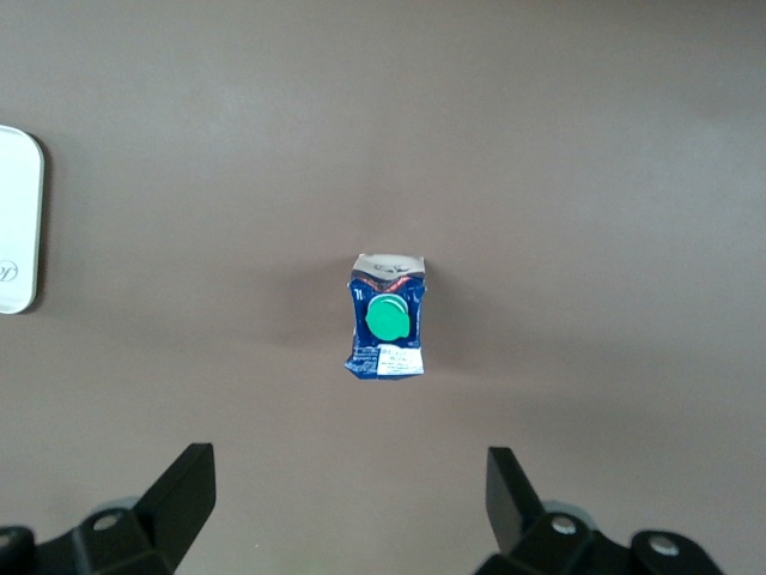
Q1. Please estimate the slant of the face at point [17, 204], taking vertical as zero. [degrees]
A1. 89 deg

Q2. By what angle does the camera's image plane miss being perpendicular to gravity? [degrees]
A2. 11 deg

